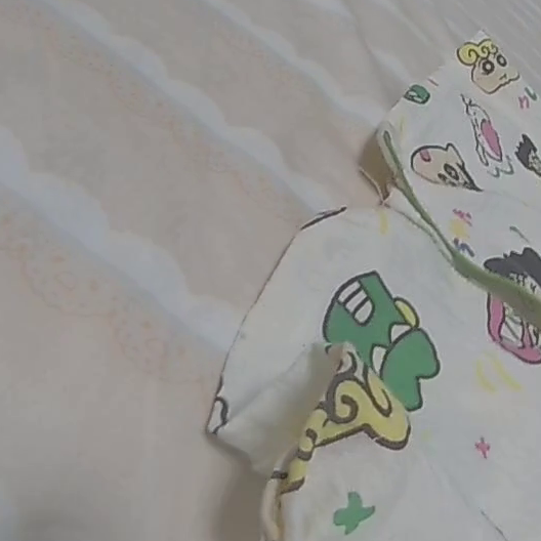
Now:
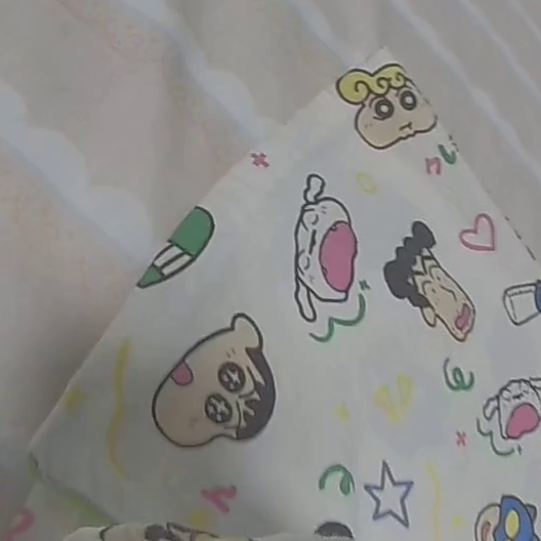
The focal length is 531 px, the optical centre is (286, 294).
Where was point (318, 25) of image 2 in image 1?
[419, 33]
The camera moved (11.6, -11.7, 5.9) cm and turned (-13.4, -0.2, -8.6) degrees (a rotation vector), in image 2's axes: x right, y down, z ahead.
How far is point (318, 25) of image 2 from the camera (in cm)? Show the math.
Same point in image 1: (419, 33)
Lens distortion: too large to triangulate
Depth by eye ≈ 24.8 cm
